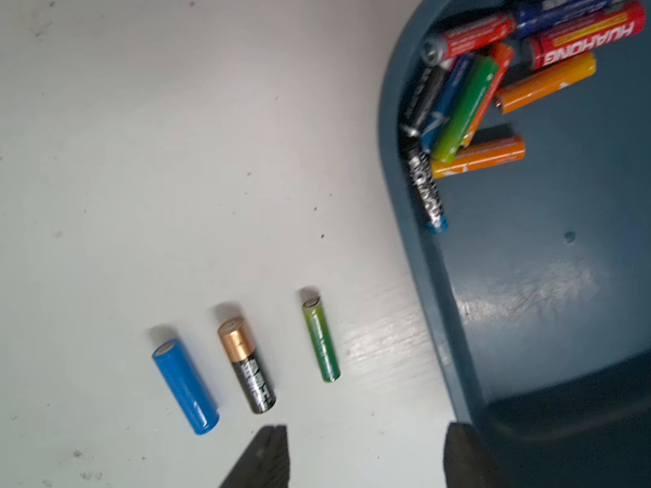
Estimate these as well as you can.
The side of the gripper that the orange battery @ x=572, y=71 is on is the right.
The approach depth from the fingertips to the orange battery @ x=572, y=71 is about 11.8 cm.
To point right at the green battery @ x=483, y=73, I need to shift 4.5 cm to the right and 6.1 cm up.
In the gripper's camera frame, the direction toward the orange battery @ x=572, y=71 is up.
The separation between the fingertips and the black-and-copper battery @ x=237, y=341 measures 12.4 cm.
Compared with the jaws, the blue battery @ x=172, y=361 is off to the left.
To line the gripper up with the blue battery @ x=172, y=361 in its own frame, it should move 9.8 cm to the left and 6.3 cm down.
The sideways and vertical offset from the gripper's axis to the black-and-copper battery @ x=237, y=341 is 6.6 cm to the left and 5.4 cm down.
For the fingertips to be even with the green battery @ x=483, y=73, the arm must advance 10.9 cm.
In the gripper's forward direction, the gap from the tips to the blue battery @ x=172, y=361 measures 8.7 cm.
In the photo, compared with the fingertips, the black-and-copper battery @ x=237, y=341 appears higher.
